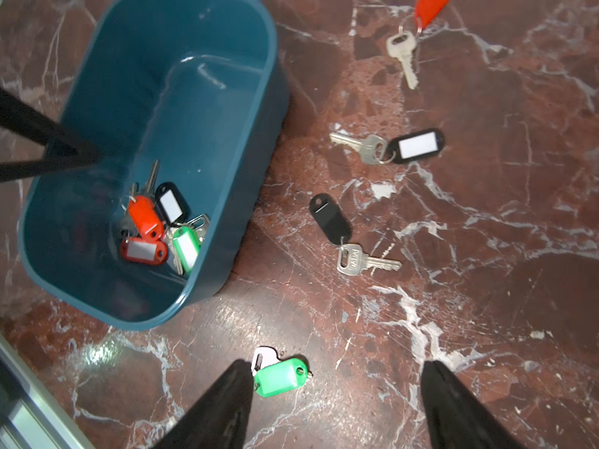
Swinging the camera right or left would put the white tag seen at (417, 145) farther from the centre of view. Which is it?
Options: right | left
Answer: left
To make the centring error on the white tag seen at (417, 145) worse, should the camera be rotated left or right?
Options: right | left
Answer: left
